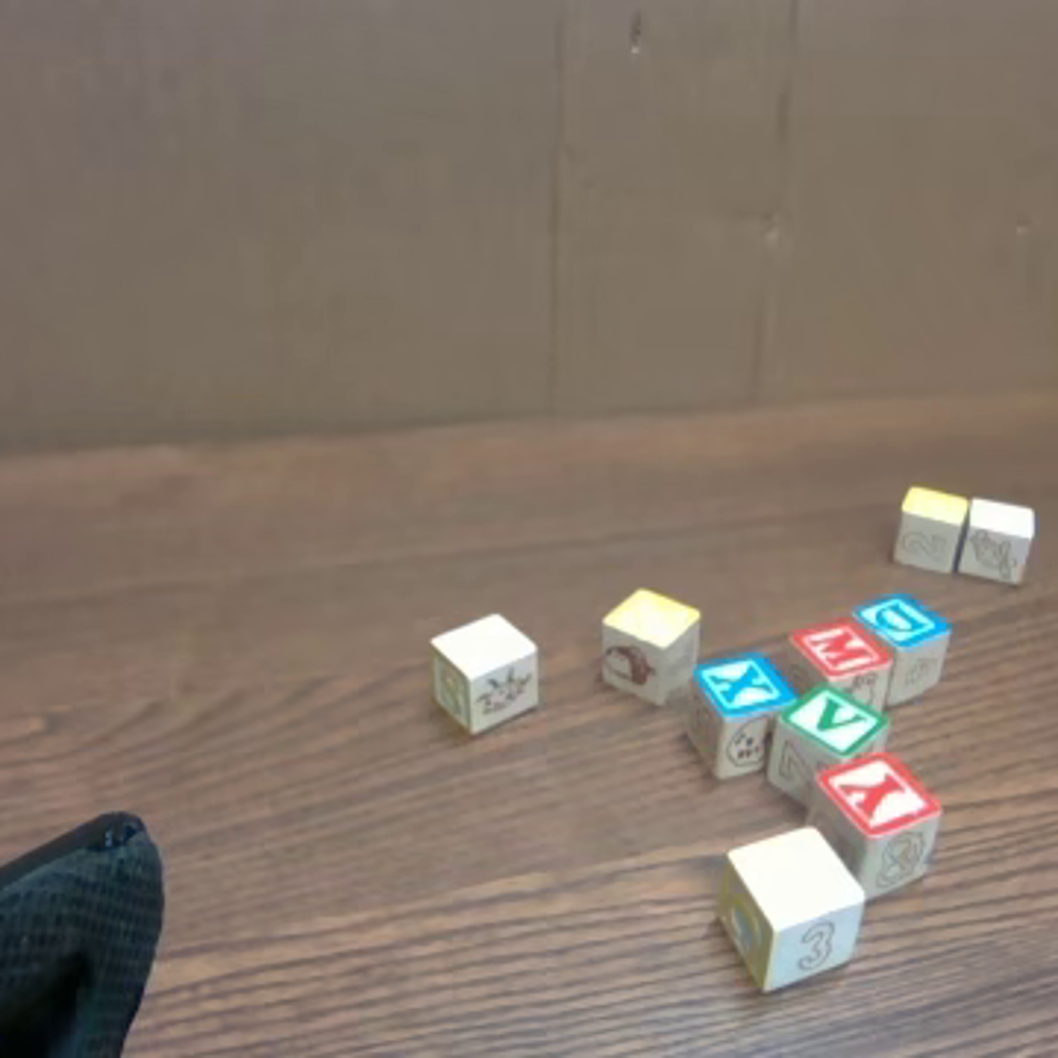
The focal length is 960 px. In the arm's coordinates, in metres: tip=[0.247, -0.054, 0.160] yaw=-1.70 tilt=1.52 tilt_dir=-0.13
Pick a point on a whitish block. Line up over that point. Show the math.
Whitish block: at (650, 627)
Spot straight below the gripper: below the picture
Offset right in the picture ≈ 0.013 m
Offset up in the picture ≈ 0.245 m
Picture right, in the arm's axes = (cos(yaw), sin(yaw)) = (cos(-1.70), sin(-1.70)) = (-0.129, -0.992)
Picture up, in the arm's axes = (-sin(yaw), cos(yaw)) = (0.992, -0.129)
Move = offset right × picture right + offset up × picture up = 0.013 × (-0.129, -0.992) + 0.245 × (0.992, -0.129) = (0.241, -0.045) m
Target = tip + move = (0.247, -0.054) + (0.241, -0.045) = (0.488, -0.099) m
Distance to move = √(0.241² + (-0.045)²) = 0.245 m
Already lined up (within 0.02 m)? 0.245 ≥ 0.02, so no
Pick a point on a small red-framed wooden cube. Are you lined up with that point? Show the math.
Small red-framed wooden cube: at (847, 656)
Spot straight below the gripper: below the picture
Offset right in the picture ≈ 0.088 m
Offset up in the picture ≈ 0.231 m
Picture right, in the arm's axes = (cos(yaw), sin(yaw)) = (cos(-1.70), sin(-1.70)) = (-0.129, -0.992)
Picture up, in the arm's axes = (-sin(yaw), cos(yaw)) = (0.992, -0.129)
Move = offset right × picture right + offset up × picture up = 0.088 × (-0.129, -0.992) + 0.231 × (0.992, -0.129) = (0.218, -0.117) m
Target = tip + move = (0.247, -0.054) + (0.218, -0.117) = (0.465, -0.171) m
Distance to move = √(0.218² + (-0.117)²) = 0.247 m
Lined up (within 0.02 m)? 0.247 ≥ 0.02, so no
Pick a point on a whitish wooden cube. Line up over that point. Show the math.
Whitish wooden cube: at (789, 886)
Spot straight below the gripper: below the picture
Offset right in the picture ≈ 0.051 m
Offset up in the picture ≈ 0.122 m
Picture right, in the arm's axes = (cos(yaw), sin(yaw)) = (cos(-1.70), sin(-1.70)) = (-0.129, -0.992)
Picture up, in the arm's axes = (-sin(yaw), cos(yaw)) = (0.992, -0.129)
Move = offset right × picture right + offset up × picture up = 0.051 × (-0.129, -0.992) + 0.122 × (0.992, -0.129) = (0.114, -0.066) m
Target = tip + move = (0.247, -0.054) + (0.114, -0.066) = (0.361, -0.120) m
Distance to move = √(0.114² + (-0.066)²) = 0.132 m
Already lined up (within 0.02 m)? 0.132 ≥ 0.02, so no
